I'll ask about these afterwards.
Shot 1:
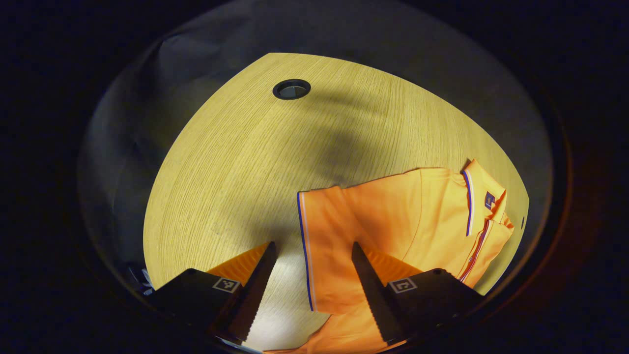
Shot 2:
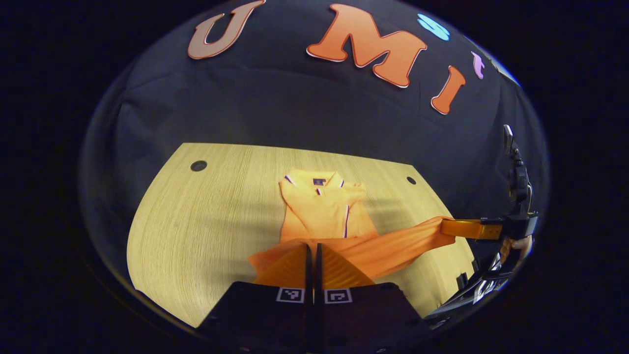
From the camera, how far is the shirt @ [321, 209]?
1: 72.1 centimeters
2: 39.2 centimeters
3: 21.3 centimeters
2
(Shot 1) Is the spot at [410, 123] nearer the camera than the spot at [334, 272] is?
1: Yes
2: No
2
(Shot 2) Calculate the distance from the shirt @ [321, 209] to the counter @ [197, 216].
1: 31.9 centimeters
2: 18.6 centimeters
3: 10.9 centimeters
1
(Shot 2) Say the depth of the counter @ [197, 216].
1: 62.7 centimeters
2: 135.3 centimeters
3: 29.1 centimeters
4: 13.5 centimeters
3
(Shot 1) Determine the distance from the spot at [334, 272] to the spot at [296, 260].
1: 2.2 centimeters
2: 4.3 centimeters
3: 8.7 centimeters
2
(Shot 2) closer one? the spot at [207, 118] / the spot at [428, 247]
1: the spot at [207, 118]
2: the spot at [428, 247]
2
